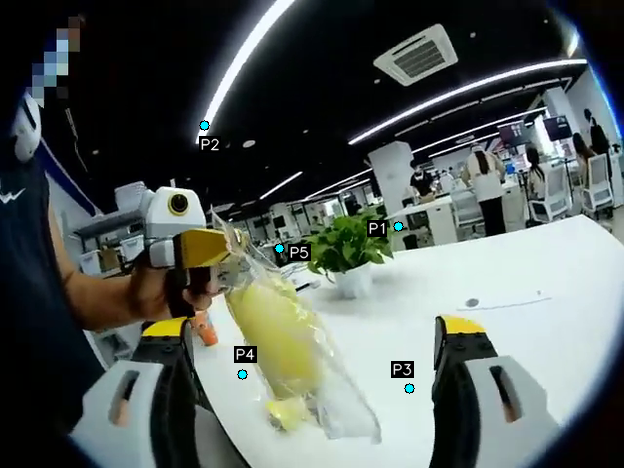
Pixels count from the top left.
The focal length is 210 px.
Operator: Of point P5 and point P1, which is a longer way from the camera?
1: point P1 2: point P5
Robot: 2
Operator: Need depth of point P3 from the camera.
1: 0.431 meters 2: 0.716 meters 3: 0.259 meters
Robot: 3
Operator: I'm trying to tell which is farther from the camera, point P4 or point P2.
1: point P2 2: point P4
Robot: 1
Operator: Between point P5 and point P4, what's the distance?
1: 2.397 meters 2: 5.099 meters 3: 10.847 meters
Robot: 2
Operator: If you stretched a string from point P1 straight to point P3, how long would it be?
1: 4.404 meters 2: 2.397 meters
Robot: 1
